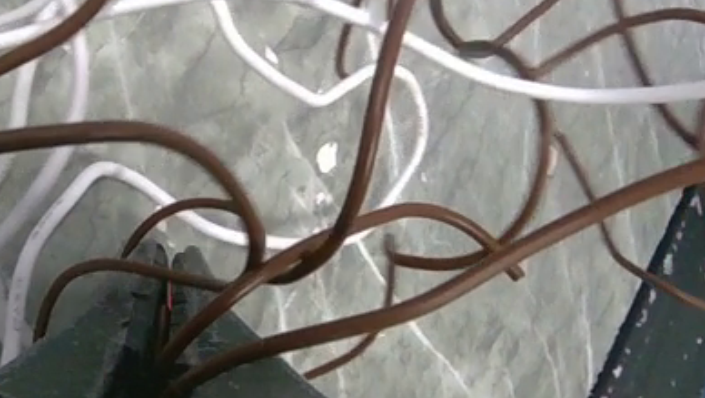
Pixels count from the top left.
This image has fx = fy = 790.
Relative to the camera, point (291,95) is deeper than point (39,329) by 5.1 cm.
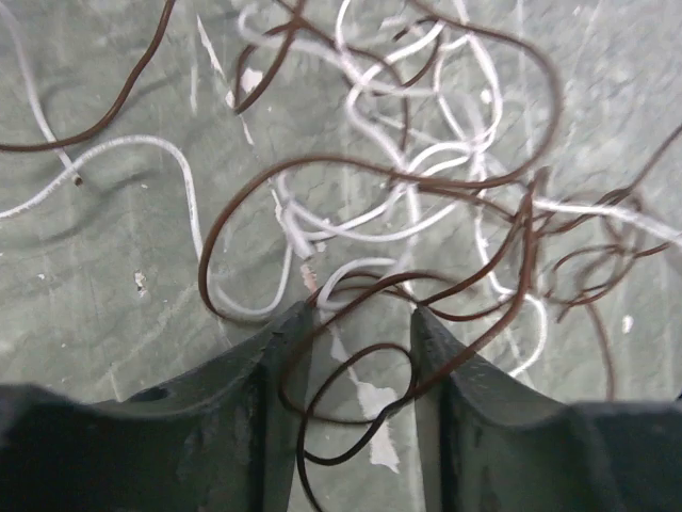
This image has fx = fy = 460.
Relative to the camera, point (378,424) is deeper than point (5,284) by 5.0 cm.
